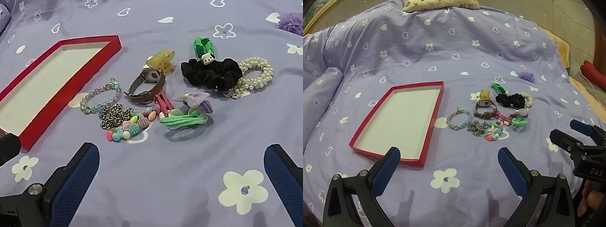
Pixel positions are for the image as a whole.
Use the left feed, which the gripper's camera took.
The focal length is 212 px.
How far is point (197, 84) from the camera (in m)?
0.295
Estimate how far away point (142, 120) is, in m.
0.247
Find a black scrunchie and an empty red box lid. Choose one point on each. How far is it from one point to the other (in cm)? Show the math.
Black scrunchie: at (211, 71), depth ≈ 28.1 cm
Empty red box lid: at (110, 51), depth ≈ 39.9 cm
Gap across the image ≈ 18.7 cm
Depth gap = 39.9 - 28.1 = 11.8 cm
Straight-line distance = √(gap across the image² + depth gap²) = √(18.7² + 11.8²) = 22.1 cm
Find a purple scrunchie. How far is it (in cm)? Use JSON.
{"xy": [295, 23], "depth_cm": 34.6}
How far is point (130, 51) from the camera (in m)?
0.402
